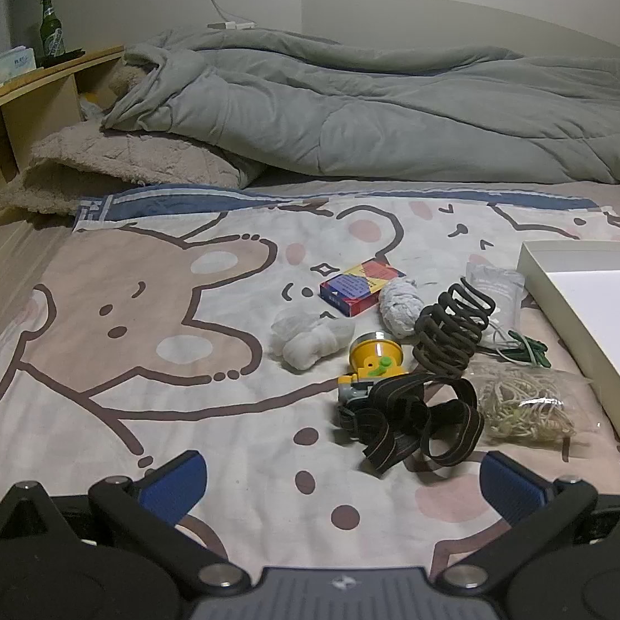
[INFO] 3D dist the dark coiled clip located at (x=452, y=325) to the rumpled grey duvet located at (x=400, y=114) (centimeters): 59.9
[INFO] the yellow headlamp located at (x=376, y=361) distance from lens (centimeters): 36.1
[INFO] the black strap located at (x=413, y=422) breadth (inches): 2.5
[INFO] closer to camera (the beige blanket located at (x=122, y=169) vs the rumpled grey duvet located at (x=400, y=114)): beige blanket
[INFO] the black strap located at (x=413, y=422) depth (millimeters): 331
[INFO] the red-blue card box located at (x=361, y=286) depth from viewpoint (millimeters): 491
